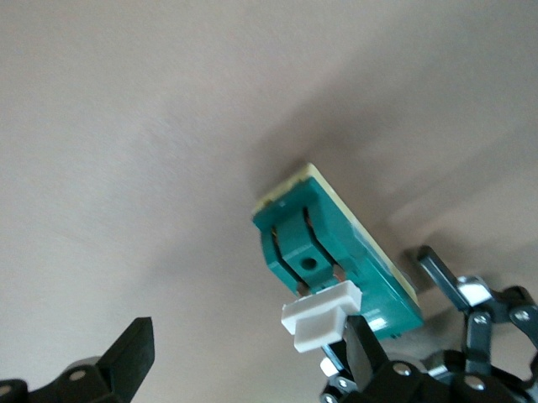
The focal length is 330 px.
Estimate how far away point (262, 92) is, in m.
0.17
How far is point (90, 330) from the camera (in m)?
0.29
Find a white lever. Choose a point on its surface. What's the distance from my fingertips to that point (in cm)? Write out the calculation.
Where the fingertips would meet: pixel (249, 321), depth ≈ 16.4 cm
White lever: pixel (324, 317), depth ≈ 16.1 cm
Ahead = object depth - fingertip depth = 16.1 - 16.4 = -0.3 cm
Right of the fingertips ≈ 3.7 cm
Down from the fingertips ≈ -0.2 cm
Distance = sqrt(ahead^2 + right^2 + down^2) = sqrt((-0.3)^2 + 3.7^2 + (-0.2)^2) = 3.7 cm
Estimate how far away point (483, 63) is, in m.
0.16
